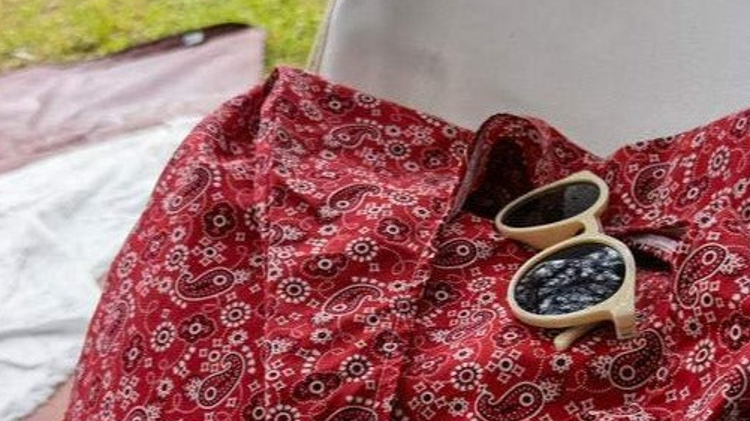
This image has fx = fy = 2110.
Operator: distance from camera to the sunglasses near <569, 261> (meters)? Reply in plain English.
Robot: The sunglasses near <569, 261> appear at a camera distance of 1.4 meters.
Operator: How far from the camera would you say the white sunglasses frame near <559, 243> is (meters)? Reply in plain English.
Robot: From the viewpoint of this photo, the white sunglasses frame near <559, 243> is 1.5 meters away.
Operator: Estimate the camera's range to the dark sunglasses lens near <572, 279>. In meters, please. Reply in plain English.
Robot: From where the picture was taken, the dark sunglasses lens near <572, 279> is about 1.4 meters away.
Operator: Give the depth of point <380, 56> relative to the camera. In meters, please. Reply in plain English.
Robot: In this image, the depth of point <380, 56> is roughly 1.8 meters.
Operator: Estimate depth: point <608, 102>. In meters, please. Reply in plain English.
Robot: The distance from the camera to point <608, 102> is 1.7 meters.
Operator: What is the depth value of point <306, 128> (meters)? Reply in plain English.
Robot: The distance from the camera to point <306, 128> comes out to 1.6 meters.
